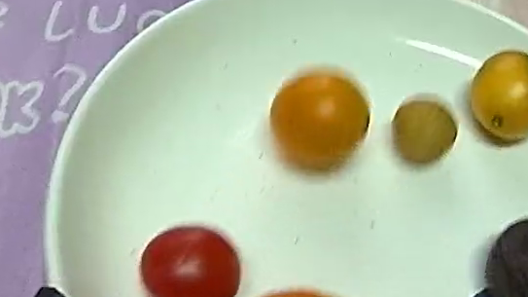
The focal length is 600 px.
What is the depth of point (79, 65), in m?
0.249
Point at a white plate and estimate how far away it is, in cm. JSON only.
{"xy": [364, 12], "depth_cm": 27.4}
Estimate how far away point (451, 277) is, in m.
0.212
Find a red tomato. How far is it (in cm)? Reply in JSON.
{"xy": [190, 268], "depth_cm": 17.3}
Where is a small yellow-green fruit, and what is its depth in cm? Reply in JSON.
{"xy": [423, 129], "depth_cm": 22.9}
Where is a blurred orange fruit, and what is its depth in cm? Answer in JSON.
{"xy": [321, 119], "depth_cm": 21.3}
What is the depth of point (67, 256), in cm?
16.7
